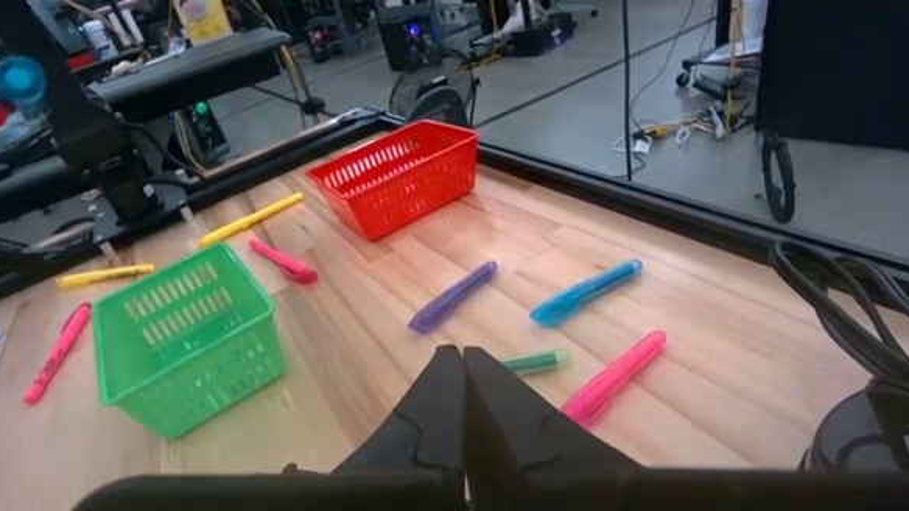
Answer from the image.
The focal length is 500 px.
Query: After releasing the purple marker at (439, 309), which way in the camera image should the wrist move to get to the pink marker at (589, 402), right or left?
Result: right
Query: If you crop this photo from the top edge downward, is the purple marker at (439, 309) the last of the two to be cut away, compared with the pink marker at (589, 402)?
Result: no
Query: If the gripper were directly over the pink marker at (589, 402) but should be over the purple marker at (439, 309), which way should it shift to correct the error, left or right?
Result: left
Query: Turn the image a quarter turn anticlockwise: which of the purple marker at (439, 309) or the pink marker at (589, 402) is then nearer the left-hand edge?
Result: the purple marker
